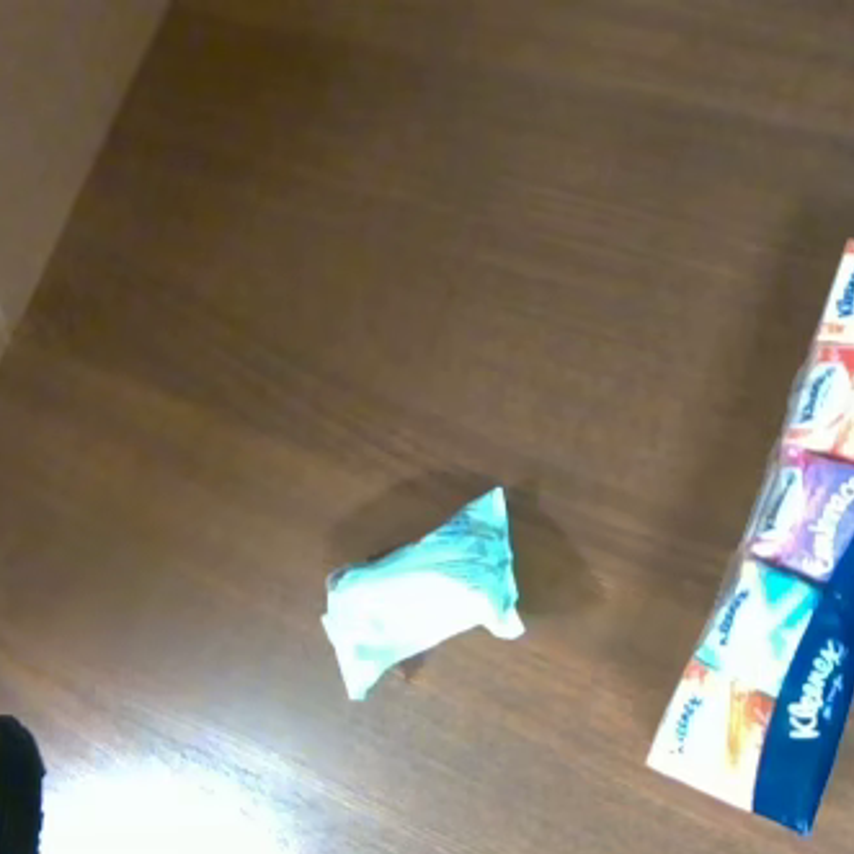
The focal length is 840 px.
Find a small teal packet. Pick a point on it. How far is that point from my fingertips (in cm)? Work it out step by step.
Where the fingertips would meet: pixel (501, 762), depth ≈ 9.5 cm
Small teal packet: pixel (408, 597), depth ≈ 43.8 cm
Ahead = object depth - fingertip depth = 43.8 - 9.5 = 34.3 cm
Right of the fingertips ≈ -5.2 cm
Down from the fingertips ≈ 3.5 cm
Total distance = sqrt(ahead^2 + right^2 + down^2) = sqrt(34.3^2 + (-5.2)^2 + 3.5^2) = 34.9 cm
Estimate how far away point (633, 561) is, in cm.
45.1
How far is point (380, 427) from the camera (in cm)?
50.9
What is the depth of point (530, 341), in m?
0.49
